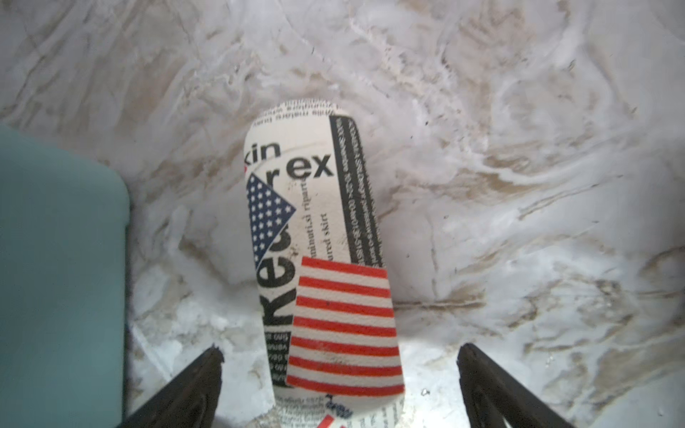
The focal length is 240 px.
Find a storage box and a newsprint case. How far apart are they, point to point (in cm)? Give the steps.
Storage box: pixel (55, 278), depth ≈ 10.9 cm
Newsprint case: pixel (315, 230), depth ≈ 11.1 cm
Gap across the image ≈ 12.0 cm
Depth gap = 11.1 - 10.9 = 0.2 cm
Distance = sqrt(gap across the image^2 + depth gap^2) = sqrt(12.0^2 + 0.2^2) = 12.0 cm
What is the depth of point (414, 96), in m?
0.139
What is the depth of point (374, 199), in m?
0.138
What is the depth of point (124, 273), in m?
0.148
